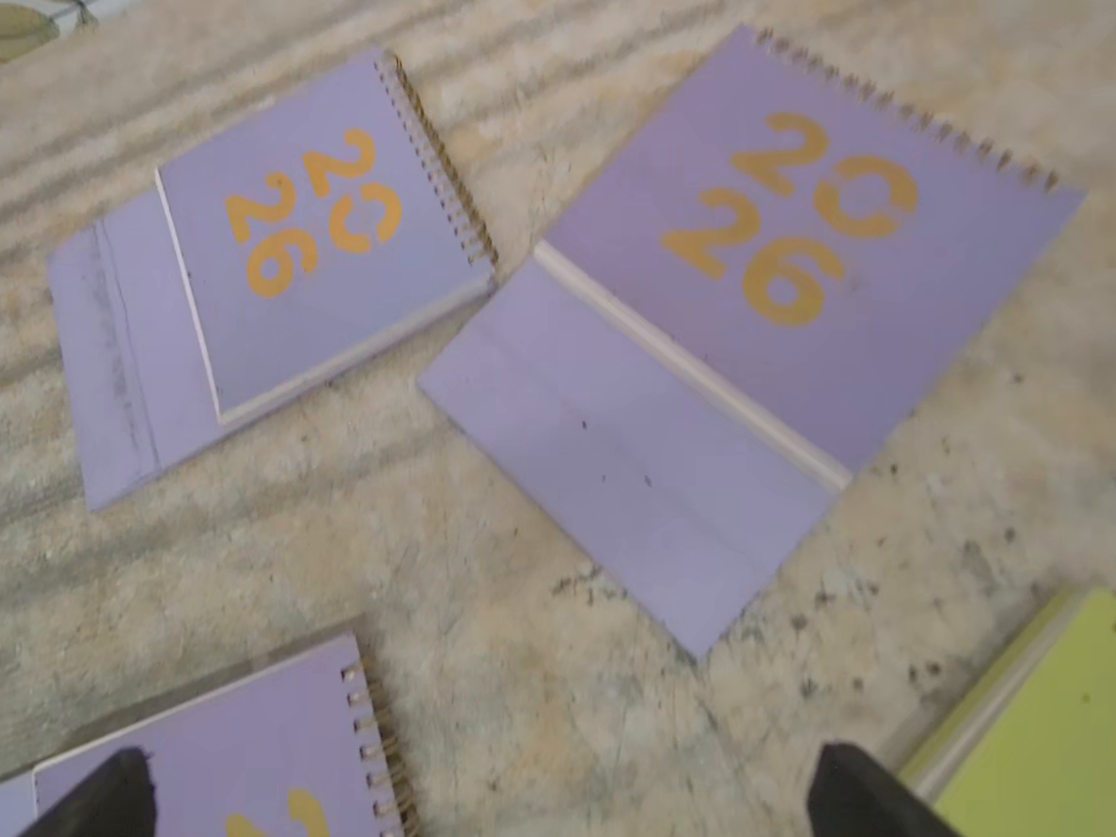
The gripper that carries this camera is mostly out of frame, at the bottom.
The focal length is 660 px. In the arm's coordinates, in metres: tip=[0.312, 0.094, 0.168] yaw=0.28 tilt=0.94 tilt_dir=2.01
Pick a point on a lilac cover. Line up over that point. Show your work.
Lilac cover: pixel (844, 372)
Where the gripper would land: (569, 782)
Error right in the picture ≈ 0.108 m
Error up in the picture ≈ 0.126 m
Picture right, in the arm's axes = (cos(yaw), sin(yaw)) = (cos(0.28), sin(0.28)) = (0.961, 0.276)
Picture up, in the arm's axes = (-sin(yaw), cos(yaw)) = (-0.276, 0.961)
Move = error right × picture right + error up × picture up = 0.108 × (0.961, 0.276) + 0.126 × (-0.276, 0.961) = (0.069, 0.151) m
New position = tip + move = (0.312, 0.094) + (0.069, 0.151) = (0.381, 0.245) m
Distance to move = √(0.069² + 0.151²) = 0.166 m
Lined up to begin with (within 0.02 m)? 0.166 ≥ 0.02, so no
